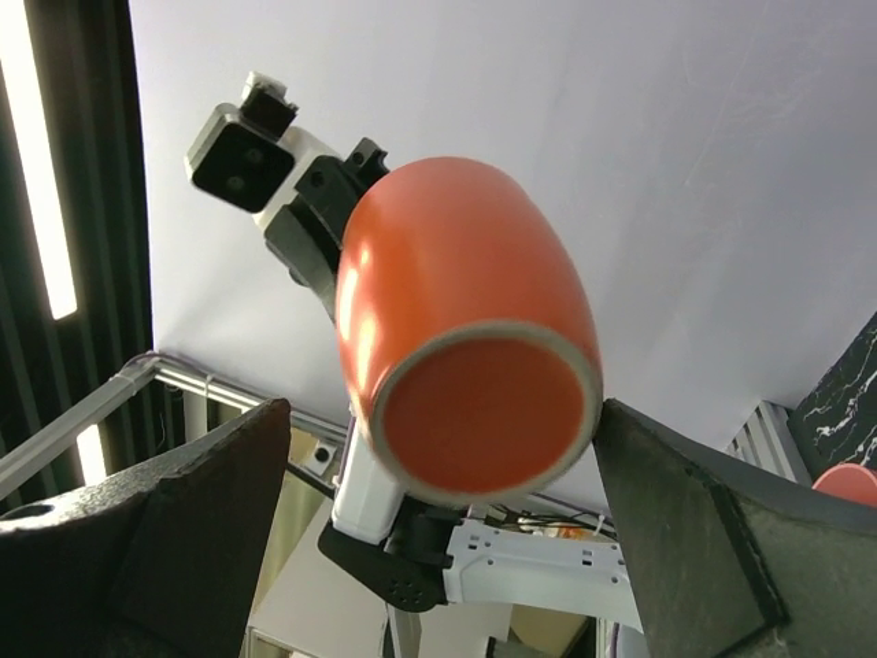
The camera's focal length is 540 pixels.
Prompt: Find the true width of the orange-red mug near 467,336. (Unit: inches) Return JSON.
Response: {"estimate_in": 2.6}

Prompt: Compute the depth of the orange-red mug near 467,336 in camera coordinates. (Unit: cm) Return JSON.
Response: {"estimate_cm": 11.6}

